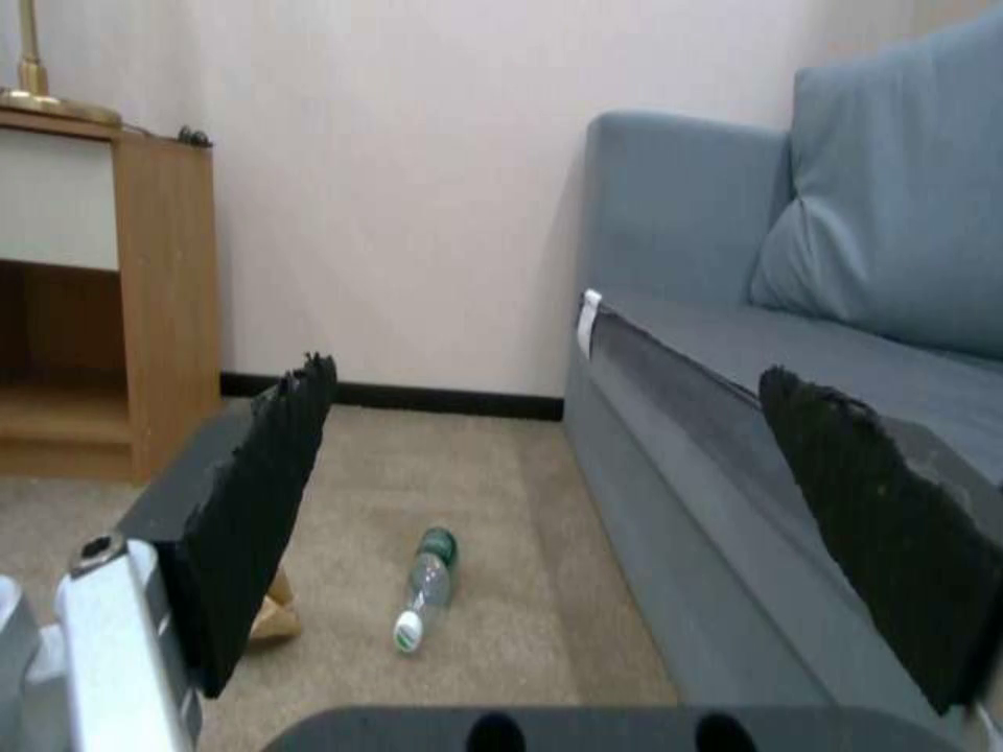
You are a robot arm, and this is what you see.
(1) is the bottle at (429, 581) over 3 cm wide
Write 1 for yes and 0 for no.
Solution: 1
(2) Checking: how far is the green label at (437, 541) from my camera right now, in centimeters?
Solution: Roughly 72.1 cm.
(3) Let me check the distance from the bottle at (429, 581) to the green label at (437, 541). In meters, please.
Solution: Roughly 0.055 m.
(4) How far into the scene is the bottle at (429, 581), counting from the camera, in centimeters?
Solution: Roughly 67.5 cm.
